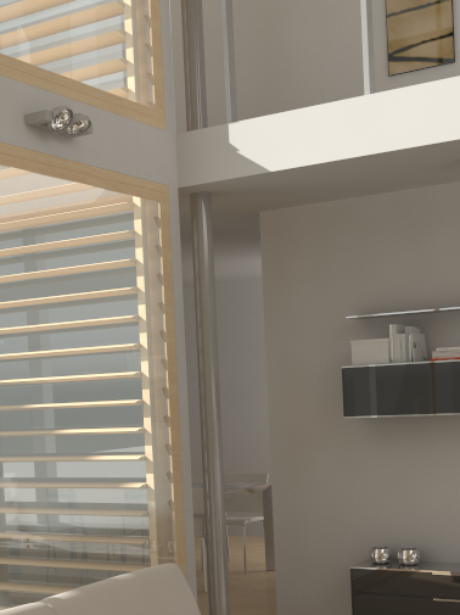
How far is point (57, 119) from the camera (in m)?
5.00
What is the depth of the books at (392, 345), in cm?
640.4
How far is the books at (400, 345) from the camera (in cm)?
640.0
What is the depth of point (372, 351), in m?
6.38
